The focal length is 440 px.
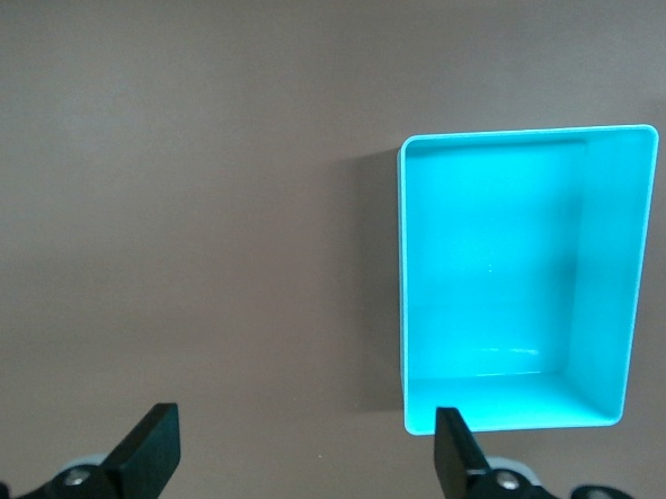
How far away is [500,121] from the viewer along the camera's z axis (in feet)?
1.630

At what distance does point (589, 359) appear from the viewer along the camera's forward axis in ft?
1.674

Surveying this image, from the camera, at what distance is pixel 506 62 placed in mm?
483

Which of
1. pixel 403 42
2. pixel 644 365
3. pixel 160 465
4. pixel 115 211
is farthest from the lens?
pixel 644 365

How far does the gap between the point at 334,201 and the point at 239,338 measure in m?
0.215

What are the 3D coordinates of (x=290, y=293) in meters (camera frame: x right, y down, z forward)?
(-0.053, 0.055, 0.546)

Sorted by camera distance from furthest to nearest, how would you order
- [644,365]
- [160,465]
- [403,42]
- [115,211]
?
[644,365]
[115,211]
[403,42]
[160,465]

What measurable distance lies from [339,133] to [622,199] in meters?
0.309

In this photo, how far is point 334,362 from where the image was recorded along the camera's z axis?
22.31 inches

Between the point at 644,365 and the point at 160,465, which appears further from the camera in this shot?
the point at 644,365

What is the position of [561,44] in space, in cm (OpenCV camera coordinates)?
(25.3, -22.7, 47.8)

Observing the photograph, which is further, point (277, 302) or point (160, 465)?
point (277, 302)

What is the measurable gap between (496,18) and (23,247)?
616mm

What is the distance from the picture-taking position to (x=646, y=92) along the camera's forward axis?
487mm

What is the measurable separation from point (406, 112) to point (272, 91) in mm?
153

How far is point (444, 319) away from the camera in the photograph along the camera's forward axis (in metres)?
0.550

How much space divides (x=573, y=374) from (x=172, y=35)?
626mm

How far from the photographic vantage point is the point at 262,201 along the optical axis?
20.50 inches

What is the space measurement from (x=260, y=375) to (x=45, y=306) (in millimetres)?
287

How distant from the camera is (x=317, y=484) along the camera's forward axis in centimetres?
61.0

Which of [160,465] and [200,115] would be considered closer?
[160,465]

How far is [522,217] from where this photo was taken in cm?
52.0

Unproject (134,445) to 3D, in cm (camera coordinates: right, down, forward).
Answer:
(-5.5, 5.5, 12.1)
